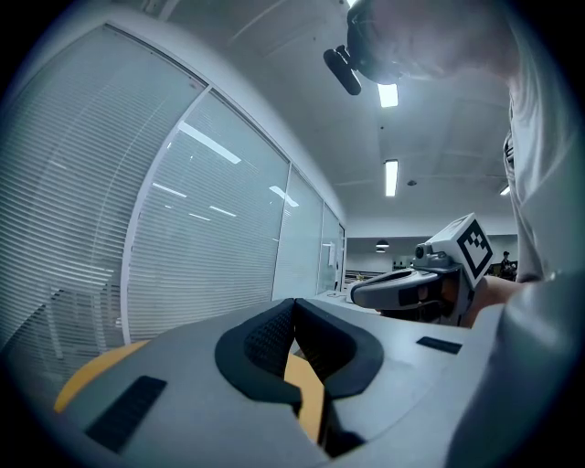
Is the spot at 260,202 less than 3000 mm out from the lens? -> Yes.
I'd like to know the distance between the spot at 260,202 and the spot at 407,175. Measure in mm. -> About 3300 mm.
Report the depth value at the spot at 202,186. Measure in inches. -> About 29.8 in.
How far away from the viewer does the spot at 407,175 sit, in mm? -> About 2454 mm.
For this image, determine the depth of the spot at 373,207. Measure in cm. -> About 378.0 cm.
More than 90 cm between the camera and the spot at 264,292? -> Yes.
